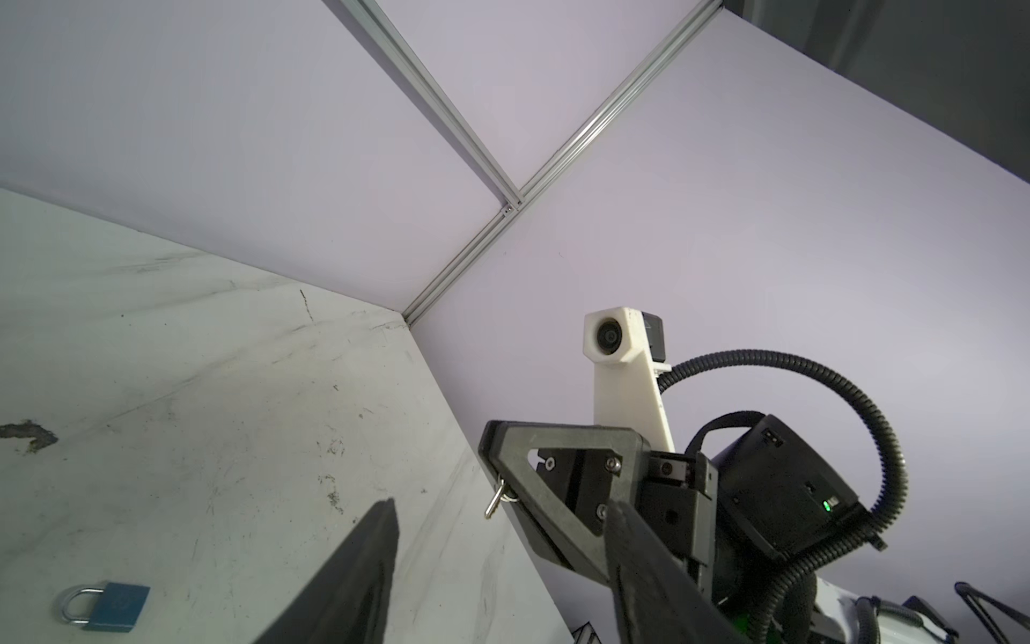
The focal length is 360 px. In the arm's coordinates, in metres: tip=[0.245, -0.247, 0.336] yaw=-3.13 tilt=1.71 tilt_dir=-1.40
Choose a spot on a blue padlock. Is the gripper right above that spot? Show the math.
Blue padlock: at (123, 598)
Where the gripper would land: below the picture
Error right in the picture ≈ -0.059 m
Error up in the picture ≈ 0.120 m
Picture right, in the arm's axes = (cos(yaw), sin(yaw)) = (cos(-3.13), sin(-3.13)) = (-1.000, -0.012)
Picture up, in the arm's axes = (-sin(yaw), cos(yaw)) = (0.012, -1.000)
Move = error right × picture right + error up × picture up = -0.059 × (-1.000, -0.012) + 0.120 × (0.012, -1.000) = (0.060, -0.119) m
New position = tip + move = (0.245, -0.247) + (0.060, -0.119) = (0.305, -0.366) m
Length of the move = √(0.060² + (-0.119)²) = 0.133 m
Lined up (within 0.02 m)? 0.133 ≥ 0.02, so no
